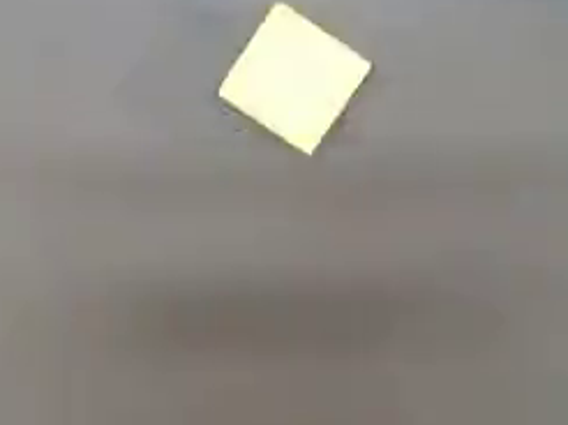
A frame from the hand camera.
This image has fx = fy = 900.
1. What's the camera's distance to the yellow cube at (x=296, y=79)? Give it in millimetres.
Looks like 485 mm.
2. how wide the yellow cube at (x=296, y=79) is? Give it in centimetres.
Approximately 6.4 cm.
